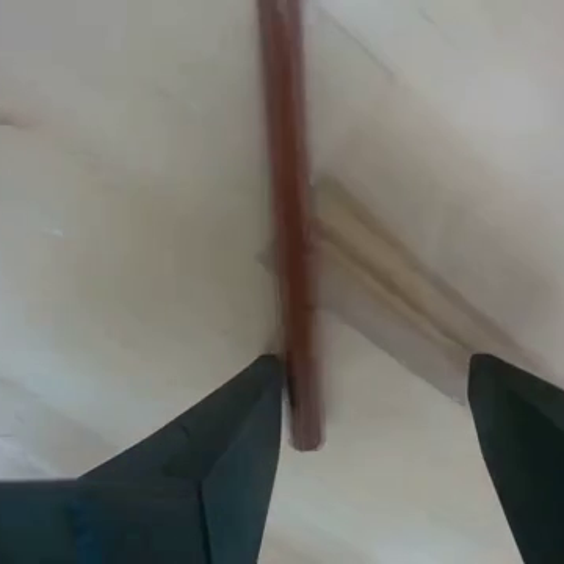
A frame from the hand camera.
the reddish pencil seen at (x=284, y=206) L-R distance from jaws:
Left 18 millimeters
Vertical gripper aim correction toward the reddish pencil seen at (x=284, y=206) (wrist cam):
Up
